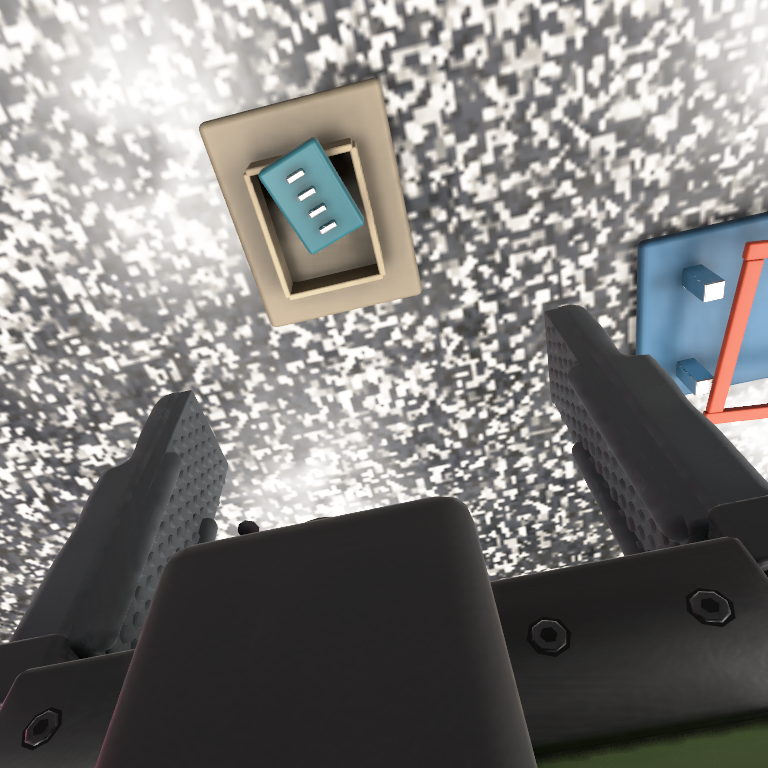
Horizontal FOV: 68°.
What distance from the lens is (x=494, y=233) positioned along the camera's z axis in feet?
0.925

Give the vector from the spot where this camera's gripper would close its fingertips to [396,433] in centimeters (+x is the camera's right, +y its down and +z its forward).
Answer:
(1.0, 2.7, 18.7)

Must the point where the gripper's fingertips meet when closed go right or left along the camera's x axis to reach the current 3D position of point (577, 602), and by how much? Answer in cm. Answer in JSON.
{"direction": "right", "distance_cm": 2.5}

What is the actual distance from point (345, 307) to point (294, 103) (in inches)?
3.75

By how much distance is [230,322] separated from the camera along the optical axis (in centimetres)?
30.0

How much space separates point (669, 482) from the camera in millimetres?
91

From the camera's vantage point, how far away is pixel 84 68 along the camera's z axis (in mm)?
235

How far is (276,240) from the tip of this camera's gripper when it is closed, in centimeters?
13.5

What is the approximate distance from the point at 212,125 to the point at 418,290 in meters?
0.119

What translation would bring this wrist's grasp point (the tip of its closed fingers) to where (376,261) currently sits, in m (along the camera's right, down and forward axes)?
(-0.001, -0.059, 0.105)

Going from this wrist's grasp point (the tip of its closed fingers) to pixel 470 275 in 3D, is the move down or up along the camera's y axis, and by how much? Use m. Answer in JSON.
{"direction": "up", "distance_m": 0.058}

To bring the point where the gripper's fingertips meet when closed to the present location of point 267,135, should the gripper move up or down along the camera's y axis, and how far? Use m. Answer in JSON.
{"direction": "up", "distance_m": 0.109}

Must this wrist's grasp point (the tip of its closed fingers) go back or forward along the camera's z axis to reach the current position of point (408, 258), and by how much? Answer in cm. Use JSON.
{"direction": "forward", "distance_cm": 12.0}

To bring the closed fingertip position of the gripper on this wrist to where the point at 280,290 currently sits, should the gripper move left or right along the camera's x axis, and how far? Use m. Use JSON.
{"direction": "left", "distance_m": 0.049}

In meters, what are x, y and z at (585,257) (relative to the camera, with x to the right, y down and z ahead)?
(0.103, -0.064, 0.291)

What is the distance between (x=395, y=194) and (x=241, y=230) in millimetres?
73

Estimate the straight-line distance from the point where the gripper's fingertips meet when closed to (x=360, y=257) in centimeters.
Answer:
13.4

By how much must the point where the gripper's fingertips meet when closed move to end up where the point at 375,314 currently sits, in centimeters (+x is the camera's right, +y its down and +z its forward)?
(-0.2, -3.9, 14.4)

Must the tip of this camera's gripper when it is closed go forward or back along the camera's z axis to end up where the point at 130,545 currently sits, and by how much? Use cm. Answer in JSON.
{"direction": "back", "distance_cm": 5.0}

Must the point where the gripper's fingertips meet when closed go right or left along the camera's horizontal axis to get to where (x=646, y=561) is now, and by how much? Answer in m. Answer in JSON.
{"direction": "right", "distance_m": 0.034}
